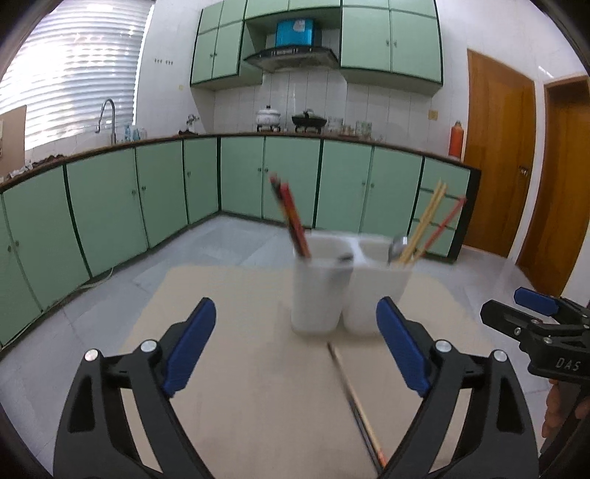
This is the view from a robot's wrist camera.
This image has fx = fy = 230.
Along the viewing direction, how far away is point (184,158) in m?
Approximately 1.50m

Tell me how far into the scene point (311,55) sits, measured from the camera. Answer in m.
Approximately 1.37m

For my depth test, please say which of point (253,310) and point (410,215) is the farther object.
Point (410,215)

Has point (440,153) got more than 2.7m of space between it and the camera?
No

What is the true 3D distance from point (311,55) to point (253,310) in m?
Approximately 1.92m

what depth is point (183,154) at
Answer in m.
Approximately 1.47m

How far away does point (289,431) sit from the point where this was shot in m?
Approximately 0.17m

